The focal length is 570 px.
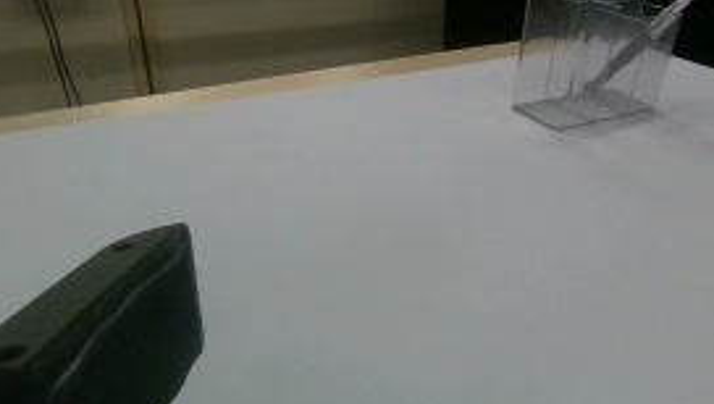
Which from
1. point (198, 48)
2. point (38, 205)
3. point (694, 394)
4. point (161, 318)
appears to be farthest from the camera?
point (198, 48)

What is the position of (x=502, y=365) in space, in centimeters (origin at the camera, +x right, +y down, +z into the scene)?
(6.1, 6.8, 23.0)

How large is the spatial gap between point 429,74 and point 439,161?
18.4 cm

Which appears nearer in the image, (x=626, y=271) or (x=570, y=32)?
(x=626, y=271)

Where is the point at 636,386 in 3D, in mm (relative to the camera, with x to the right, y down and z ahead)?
(114, 75, 220)

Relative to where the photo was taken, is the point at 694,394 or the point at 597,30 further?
the point at 597,30

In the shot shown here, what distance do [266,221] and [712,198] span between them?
0.29 metres

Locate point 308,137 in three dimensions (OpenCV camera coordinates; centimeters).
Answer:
(-3.4, -4.6, 41.6)

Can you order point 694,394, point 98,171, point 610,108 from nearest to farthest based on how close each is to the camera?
1. point 694,394
2. point 98,171
3. point 610,108

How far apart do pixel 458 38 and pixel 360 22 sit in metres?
0.40

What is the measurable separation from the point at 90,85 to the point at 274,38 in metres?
0.50

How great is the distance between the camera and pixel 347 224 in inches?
12.62

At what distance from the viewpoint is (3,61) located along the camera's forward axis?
131.7 cm

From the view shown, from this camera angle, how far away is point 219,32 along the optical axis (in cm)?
156.8

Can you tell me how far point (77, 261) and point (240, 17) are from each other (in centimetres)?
141.3

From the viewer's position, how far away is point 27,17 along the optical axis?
1305 mm

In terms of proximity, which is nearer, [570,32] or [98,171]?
[98,171]

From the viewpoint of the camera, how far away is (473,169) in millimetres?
381

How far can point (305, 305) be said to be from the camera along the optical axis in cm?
26.1

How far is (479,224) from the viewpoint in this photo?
0.32 metres

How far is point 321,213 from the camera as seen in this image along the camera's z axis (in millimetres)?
329

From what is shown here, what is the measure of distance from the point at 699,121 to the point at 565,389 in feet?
1.18

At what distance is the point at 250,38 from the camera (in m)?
1.62
